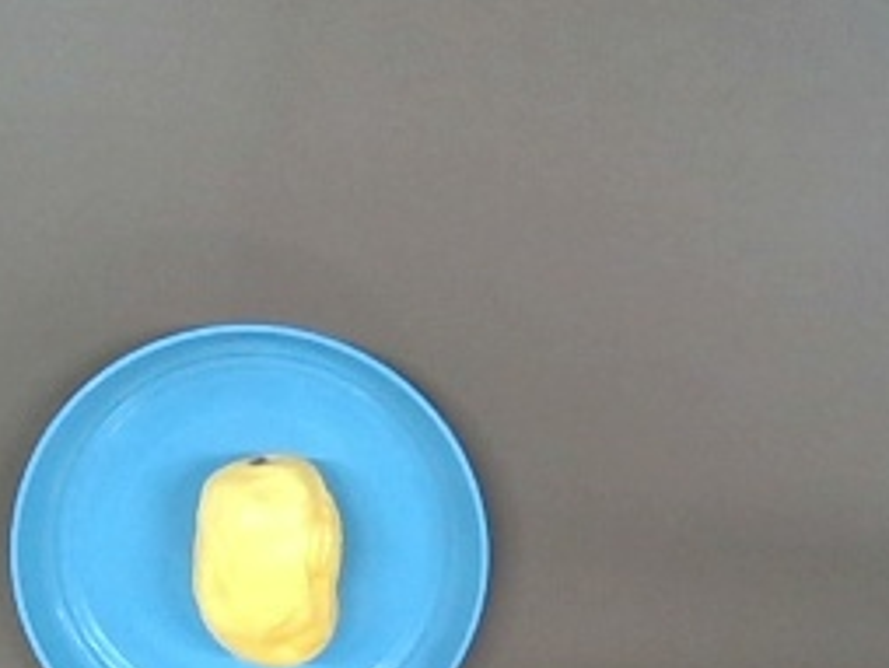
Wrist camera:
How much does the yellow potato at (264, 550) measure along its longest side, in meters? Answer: That's around 0.088 meters.
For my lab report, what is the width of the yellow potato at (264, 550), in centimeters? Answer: Close to 5.9 centimeters.
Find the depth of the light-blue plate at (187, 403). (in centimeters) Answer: Its depth is about 57.1 centimeters.
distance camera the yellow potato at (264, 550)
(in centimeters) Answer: The camera is 53.7 centimeters from the yellow potato at (264, 550).
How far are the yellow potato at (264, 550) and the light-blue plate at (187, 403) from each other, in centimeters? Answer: Estimated: 7.7 centimeters.
